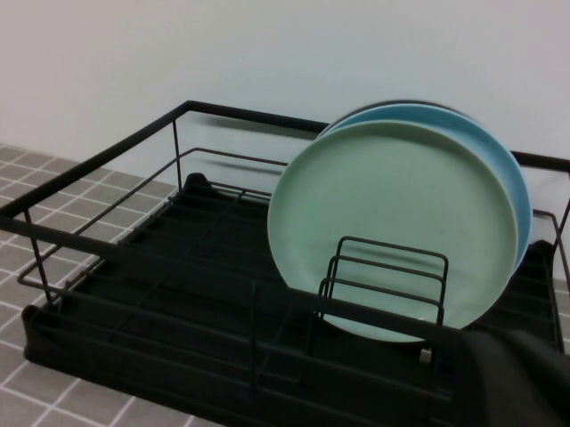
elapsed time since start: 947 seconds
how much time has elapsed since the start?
947 seconds have elapsed since the start.
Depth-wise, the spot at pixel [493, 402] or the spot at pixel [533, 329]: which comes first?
The spot at pixel [493, 402]
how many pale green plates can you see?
one
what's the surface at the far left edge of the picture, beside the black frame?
grey tiles with light grout lines
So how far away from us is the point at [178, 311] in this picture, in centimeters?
41.9 cm
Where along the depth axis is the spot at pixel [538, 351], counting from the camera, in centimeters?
10.1 cm
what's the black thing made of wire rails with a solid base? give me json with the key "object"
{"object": "dish rack"}
